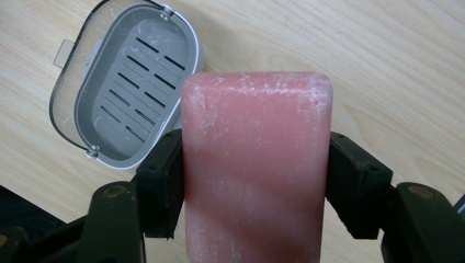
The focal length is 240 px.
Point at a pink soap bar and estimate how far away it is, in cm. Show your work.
Pixel: (257, 114)
Endpoints: (184, 167), (326, 167)
Size in the image = 326 − 184 = 142 px
True size ≈ 4.9 cm
Distance from the camera = focal length × true size / size in the image = 240 × 4.9 / 142 = 8.3 cm
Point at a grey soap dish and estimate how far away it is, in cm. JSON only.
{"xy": [134, 56], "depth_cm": 19.5}
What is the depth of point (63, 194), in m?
0.25
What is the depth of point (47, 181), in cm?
24.8
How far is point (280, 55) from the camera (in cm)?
21.5
